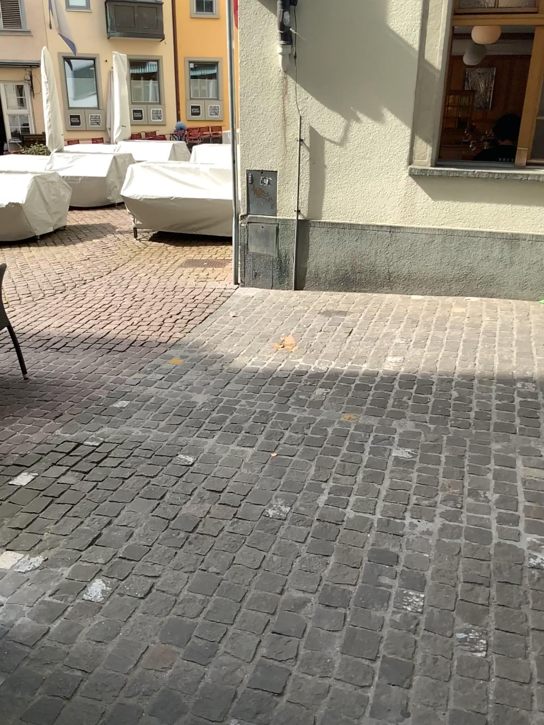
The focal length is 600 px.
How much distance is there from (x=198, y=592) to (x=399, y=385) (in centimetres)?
211

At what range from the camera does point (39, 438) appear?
3.31 metres

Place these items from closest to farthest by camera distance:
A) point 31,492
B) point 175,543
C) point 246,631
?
point 246,631 → point 175,543 → point 31,492

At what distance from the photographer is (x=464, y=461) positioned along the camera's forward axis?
2.94m

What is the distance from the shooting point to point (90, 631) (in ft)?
6.32

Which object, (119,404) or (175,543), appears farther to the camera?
(119,404)

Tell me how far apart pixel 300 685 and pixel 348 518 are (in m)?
0.87

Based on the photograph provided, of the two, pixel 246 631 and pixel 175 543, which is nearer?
pixel 246 631

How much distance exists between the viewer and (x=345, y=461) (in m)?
2.98

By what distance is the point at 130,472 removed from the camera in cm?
292

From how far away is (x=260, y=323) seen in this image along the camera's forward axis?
4992 millimetres

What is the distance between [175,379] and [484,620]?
8.32 ft

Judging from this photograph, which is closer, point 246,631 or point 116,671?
point 116,671

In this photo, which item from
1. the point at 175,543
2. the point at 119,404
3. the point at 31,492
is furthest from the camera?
the point at 119,404

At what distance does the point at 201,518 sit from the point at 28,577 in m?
0.70

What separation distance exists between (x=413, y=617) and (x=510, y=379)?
2258 millimetres

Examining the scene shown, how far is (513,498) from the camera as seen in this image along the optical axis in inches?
103

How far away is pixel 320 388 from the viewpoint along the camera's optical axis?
3811 mm

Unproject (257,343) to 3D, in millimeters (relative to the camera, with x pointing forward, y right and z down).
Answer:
(4566, -99, -90)

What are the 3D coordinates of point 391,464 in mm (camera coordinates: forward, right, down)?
(2939, 587, 537)

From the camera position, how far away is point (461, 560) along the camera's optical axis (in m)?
2.26

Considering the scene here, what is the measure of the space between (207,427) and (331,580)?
1386 millimetres

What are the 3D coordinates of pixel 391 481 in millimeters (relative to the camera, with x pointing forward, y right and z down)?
(2795, 558, 590)
